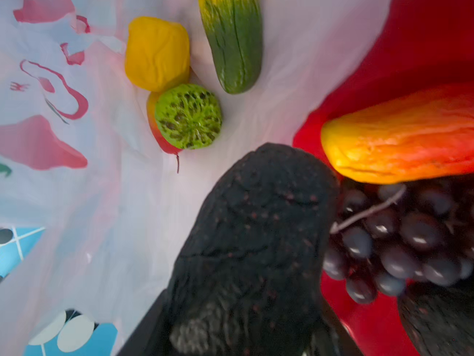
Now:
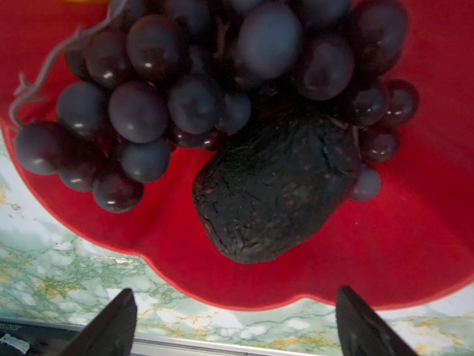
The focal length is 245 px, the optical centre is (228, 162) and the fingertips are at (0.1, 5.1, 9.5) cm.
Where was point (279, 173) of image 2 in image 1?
out of view
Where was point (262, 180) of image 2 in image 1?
out of view
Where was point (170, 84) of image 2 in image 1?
[427, 253]
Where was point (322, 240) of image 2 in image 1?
out of view
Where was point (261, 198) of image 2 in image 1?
out of view
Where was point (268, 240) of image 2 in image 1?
out of view
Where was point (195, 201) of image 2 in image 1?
[404, 309]
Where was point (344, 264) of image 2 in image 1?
out of view
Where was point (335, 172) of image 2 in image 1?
out of view
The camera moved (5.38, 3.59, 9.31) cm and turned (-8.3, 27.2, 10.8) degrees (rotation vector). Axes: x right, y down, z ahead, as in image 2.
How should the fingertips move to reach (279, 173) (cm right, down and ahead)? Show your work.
Match in image 1: out of view, so can't triangulate
Depth ≈ 8.8 cm
Right of the camera = (x − centre x) × depth ÷ focal length = (279 − 228) × 8.8 ÷ 245 = 1.8 cm
Down from the camera = (y − centre y) × depth ÷ focal length = (173 − 162) × 8.8 ÷ 245 = 0.4 cm
From the fingertips = (right, down, depth) − fingertips = (1.8, 0.4, 8.8) − (0.1, 5.1, 9.5) = (1.7, -4.7, -0.7) cm
Between the fingers? no
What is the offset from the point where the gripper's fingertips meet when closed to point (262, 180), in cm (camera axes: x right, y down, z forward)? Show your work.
Match in image 1: out of view, so can't triangulate
Depth ≈ 9.1 cm
Right of the camera = (x − centre x) × depth ÷ focal length = (262 − 228) × 9.1 ÷ 245 = 1.3 cm
Down from the camera = (y − centre y) × depth ÷ focal length = (180 − 162) × 9.1 ÷ 245 = 0.7 cm
From the fingertips = (right, down, depth) − fingertips = (1.3, 0.7, 9.1) − (0.1, 5.1, 9.5) = (1.2, -4.4, -0.4) cm
Between the fingers? no
